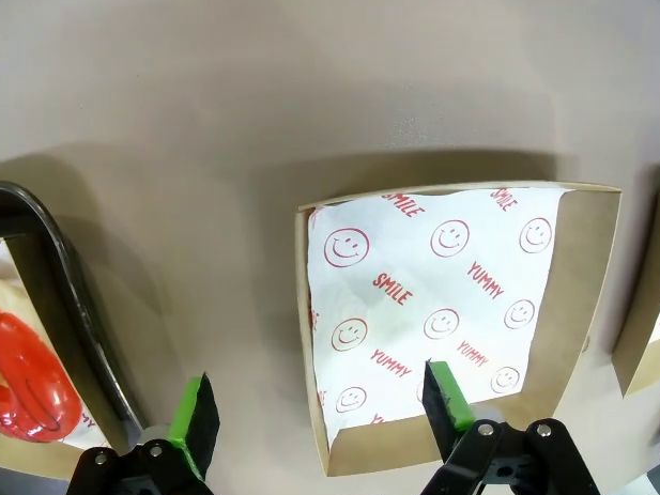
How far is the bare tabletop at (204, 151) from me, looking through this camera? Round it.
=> 13 cm
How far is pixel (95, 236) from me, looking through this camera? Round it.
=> 14 cm
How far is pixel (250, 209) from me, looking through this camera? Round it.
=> 15 cm
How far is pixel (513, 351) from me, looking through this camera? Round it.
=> 19 cm
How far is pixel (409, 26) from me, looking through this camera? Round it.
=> 12 cm
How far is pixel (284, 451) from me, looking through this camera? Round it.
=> 21 cm
